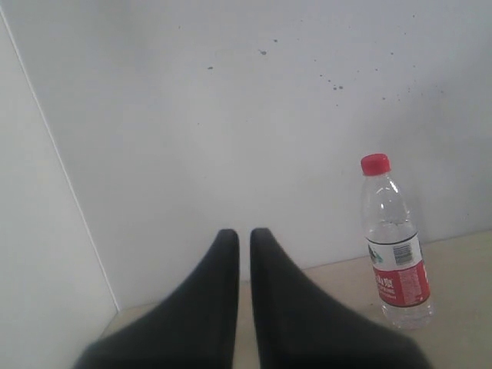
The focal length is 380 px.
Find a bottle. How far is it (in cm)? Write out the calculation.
Location: (390, 231)
Edge pixels: (372, 154), (413, 328)
Span in pixels = sqrt((413 - 372)**2 + (328 - 154)**2) = 179 px
Real span ~ 23.7 cm
Distance from the camera = focal length * real span / span in pixels = 380 * 23.7 / 179 = 50.3 cm
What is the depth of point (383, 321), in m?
0.528
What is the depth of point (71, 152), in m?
0.711
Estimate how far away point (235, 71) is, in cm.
66.2
